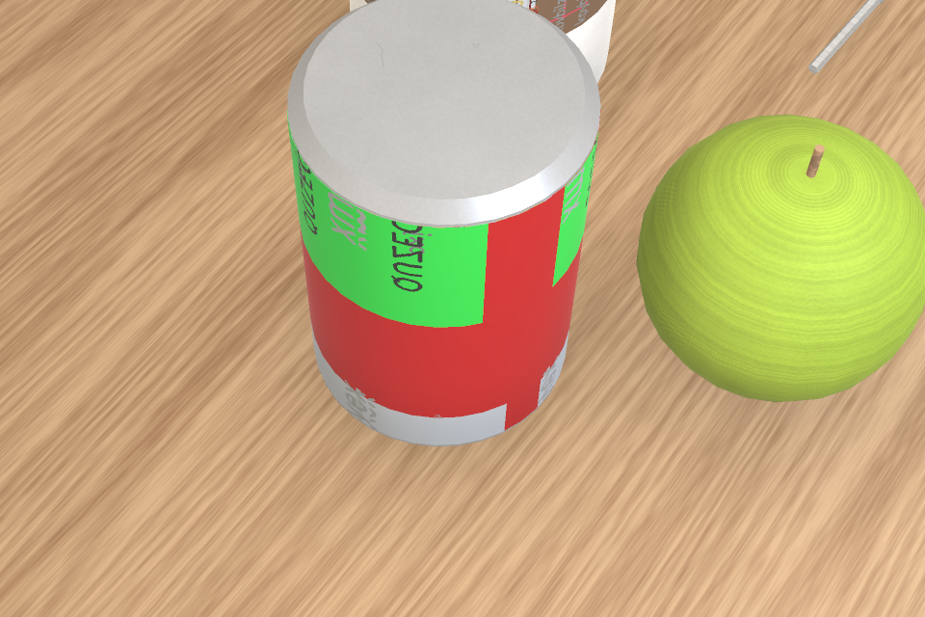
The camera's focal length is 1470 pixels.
**Which is nearer to the camera, would you say: the can @ x=441, y=210 or the point at x=541, y=3?**
The can @ x=441, y=210 is the nearer one.

**Which is nearer to the camera, would you say: the point at x=72, y=178 or the point at x=691, y=221?**
The point at x=691, y=221 is the nearer one.

**Which is nearer to the camera, would you say: the point at x=446, y=586 or the point at x=434, y=128?**
The point at x=434, y=128 is the nearer one.

**What's the camera's distance to the point at x=839, y=158?**
The depth is 383mm.

**How far off is the point at x=418, y=370 from whoever took this picture?**
Maybe 378mm.

**Straight-line distance, the can @ x=441, y=210 to the point at x=72, y=178?**
That's roughly 186mm.

